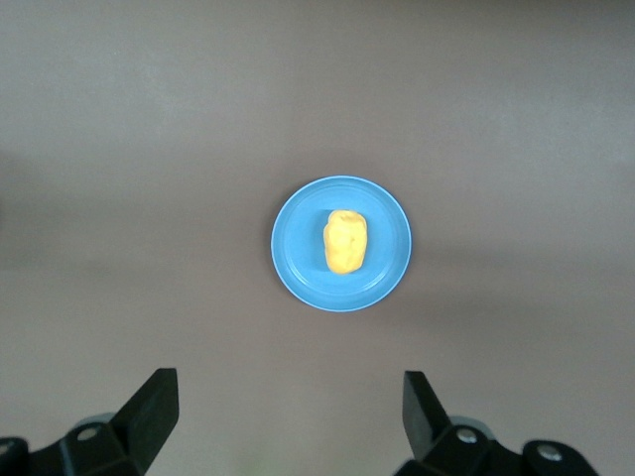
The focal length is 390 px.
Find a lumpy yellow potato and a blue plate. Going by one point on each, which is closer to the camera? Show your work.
Lumpy yellow potato: at (344, 230), depth ≈ 50.6 cm
Blue plate: at (303, 270), depth ≈ 56.4 cm
Compare the depths: 50.6 < 56.4
Closer to the camera: lumpy yellow potato
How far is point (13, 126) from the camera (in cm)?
52.7
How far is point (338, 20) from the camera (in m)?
0.500
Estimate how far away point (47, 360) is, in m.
0.603
